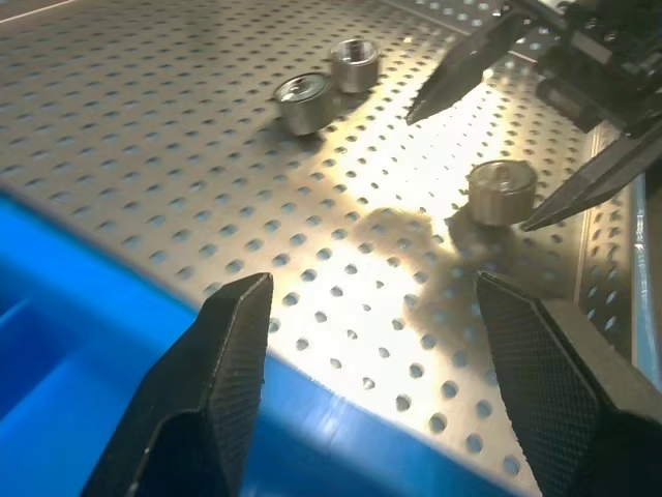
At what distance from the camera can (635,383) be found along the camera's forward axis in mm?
61

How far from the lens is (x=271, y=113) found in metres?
0.267

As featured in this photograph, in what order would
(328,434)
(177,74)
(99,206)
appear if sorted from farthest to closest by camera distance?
(177,74) > (99,206) > (328,434)

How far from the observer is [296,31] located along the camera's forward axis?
1.140ft

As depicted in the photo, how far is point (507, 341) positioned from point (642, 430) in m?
0.034

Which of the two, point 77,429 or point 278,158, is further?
point 278,158

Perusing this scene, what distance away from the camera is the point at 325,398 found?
0.313 feet

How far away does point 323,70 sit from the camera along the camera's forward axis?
311 mm

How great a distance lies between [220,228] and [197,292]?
3.8 cm

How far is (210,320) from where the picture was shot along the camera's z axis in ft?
0.248

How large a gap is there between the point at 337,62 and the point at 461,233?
0.150 metres

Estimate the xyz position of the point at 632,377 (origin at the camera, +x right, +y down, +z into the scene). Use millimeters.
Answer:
(47, 20, 62)

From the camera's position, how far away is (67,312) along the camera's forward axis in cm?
10.6

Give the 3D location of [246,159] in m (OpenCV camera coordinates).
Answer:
(-0.048, -0.053, 0.236)

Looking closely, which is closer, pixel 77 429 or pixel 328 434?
pixel 328 434

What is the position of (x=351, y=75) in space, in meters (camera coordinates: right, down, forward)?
(0.015, -0.122, 0.281)

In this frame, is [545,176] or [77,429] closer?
[77,429]

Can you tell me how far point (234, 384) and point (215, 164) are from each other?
0.593ft

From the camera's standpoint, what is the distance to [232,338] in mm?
72

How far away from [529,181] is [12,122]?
28.5 cm

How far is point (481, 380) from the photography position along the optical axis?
169 mm

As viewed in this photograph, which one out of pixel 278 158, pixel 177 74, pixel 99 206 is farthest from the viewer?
pixel 177 74

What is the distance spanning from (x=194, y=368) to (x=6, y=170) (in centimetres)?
20.8
